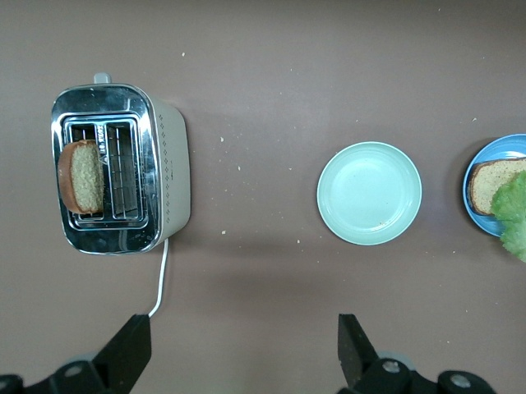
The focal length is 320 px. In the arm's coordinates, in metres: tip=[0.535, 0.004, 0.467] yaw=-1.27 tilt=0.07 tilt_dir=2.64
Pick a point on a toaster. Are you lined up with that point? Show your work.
Toaster: pixel (169, 164)
Where the gripper would land: (273, 198)
Gap right in the image ≈ -0.159 m
Gap up in the image ≈ 0.074 m
Image right, in the arm's axes = (cos(yaw), sin(yaw)) = (cos(-1.27), sin(-1.27)) = (0.296, -0.955)
Image up, in the arm's axes = (-sin(yaw), cos(yaw)) = (0.955, 0.296)
Move = gap right × image right + gap up × image up = -0.159 × (0.296, -0.955) + 0.074 × (0.955, 0.296) = (0.024, 0.174) m
New position = tip + move = (0.535, 0.004) + (0.024, 0.174) = (0.559, 0.178) m
Length of the move = √(0.024² + 0.174²) = 0.176 m
Lined up (within 0.02 m)? 0.176 ≥ 0.02, so no
